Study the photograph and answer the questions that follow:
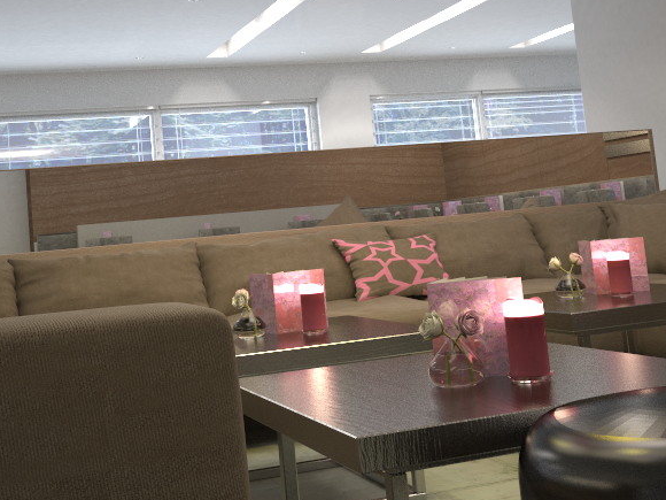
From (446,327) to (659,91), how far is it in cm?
425

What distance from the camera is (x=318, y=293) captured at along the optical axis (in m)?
2.68

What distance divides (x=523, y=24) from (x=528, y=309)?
8.80 m

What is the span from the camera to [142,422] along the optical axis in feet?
2.69

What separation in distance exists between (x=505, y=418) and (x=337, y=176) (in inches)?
116

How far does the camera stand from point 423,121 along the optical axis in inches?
464

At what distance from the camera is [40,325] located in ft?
2.69

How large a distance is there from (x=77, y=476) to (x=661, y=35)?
5.26 m

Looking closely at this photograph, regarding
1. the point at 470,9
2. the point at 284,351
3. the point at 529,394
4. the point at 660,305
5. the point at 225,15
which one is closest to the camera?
the point at 529,394

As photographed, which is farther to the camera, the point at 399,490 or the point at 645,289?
the point at 645,289

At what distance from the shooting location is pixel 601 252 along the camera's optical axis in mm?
3116

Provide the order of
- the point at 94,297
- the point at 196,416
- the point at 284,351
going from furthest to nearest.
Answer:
the point at 94,297
the point at 284,351
the point at 196,416

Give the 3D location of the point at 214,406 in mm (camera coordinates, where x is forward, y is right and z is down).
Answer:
(846, -97, 126)

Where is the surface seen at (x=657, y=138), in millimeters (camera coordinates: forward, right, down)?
(5641, 1773, -614)

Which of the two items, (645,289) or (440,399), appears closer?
(440,399)

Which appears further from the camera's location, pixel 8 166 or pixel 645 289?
pixel 8 166

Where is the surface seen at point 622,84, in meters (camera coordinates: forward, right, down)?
(5.85, 1.66, -0.95)

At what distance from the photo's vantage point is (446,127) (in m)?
11.9

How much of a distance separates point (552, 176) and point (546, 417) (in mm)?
3505

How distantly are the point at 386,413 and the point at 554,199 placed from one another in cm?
335

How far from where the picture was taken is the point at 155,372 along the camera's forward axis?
826 millimetres

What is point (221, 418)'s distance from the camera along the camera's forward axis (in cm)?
85

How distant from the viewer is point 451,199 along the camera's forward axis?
177 inches
